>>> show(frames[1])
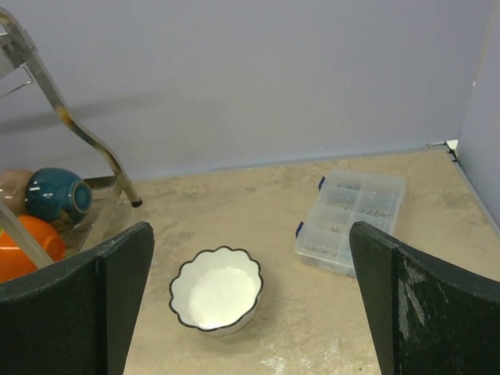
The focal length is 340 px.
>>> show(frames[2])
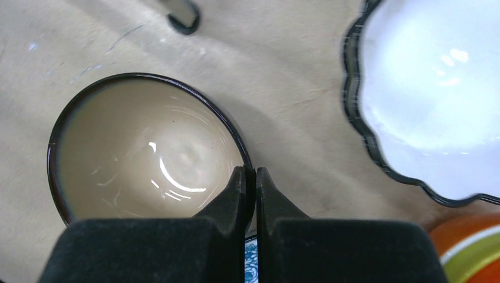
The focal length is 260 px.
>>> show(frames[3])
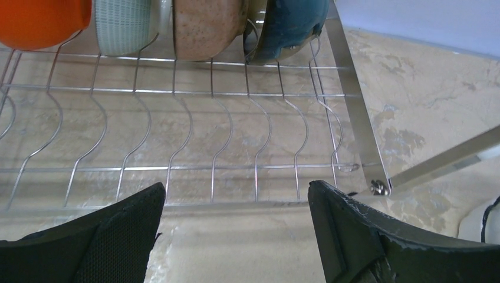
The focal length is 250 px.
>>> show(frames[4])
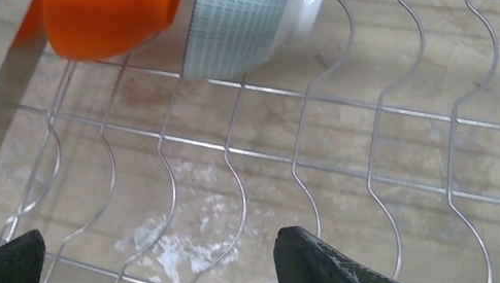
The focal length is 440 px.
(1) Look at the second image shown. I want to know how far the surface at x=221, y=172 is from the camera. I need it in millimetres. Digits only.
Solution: 189
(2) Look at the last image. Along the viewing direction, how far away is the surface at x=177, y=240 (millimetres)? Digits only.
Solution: 276
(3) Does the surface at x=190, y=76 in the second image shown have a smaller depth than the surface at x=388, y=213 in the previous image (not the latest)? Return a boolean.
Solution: True
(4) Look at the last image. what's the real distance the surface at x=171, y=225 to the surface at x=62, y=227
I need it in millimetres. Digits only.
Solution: 76
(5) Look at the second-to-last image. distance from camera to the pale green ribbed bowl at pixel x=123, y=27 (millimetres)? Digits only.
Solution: 218
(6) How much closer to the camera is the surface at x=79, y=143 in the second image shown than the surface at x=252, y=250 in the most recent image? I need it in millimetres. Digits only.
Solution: 113
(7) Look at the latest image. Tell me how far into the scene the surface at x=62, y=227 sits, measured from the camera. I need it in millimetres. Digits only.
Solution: 283
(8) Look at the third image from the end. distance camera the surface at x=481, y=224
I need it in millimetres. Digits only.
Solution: 151
